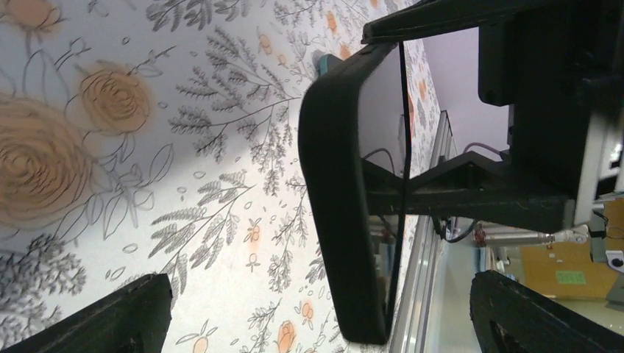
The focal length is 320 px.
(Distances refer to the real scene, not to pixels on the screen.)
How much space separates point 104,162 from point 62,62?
3.9cm

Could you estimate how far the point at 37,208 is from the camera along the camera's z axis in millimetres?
104

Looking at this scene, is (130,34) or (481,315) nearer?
(481,315)

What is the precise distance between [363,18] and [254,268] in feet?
1.15

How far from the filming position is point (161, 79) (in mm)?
149

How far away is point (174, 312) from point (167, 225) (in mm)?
39

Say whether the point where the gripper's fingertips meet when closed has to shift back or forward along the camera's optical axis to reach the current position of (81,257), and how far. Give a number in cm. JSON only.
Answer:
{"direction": "forward", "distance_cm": 1.7}

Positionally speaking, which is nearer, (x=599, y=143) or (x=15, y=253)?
(x=15, y=253)

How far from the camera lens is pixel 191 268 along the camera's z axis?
149 mm

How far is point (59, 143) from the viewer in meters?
0.11

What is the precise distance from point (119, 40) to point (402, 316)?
38.1 cm

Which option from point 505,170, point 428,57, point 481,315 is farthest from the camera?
point 428,57

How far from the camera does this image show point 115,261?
122 millimetres

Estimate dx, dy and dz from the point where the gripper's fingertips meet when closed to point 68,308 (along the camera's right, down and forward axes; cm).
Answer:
(-8.5, 1.1, 1.2)

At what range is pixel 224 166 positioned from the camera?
175 millimetres

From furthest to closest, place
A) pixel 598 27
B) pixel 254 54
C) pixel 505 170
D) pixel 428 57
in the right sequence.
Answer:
1. pixel 428 57
2. pixel 254 54
3. pixel 505 170
4. pixel 598 27

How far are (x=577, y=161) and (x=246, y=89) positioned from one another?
175 mm

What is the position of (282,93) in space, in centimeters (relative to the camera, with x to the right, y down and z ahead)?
(-2.2, -6.0, 23.2)

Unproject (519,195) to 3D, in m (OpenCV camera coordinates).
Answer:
(0.095, 0.009, 0.145)

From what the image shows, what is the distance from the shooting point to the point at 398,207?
0.428 feet

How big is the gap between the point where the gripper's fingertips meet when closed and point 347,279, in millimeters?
26

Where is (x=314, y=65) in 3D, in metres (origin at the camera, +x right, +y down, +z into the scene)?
(0.001, -0.096, 0.278)

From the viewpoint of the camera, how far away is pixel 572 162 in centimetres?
13.8

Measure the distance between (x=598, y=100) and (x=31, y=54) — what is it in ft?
0.69

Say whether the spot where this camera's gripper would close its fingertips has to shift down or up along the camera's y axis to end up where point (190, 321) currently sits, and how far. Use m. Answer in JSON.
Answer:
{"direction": "down", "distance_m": 0.032}

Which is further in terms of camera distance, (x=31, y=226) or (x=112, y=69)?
(x=112, y=69)

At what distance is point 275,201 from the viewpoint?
208mm
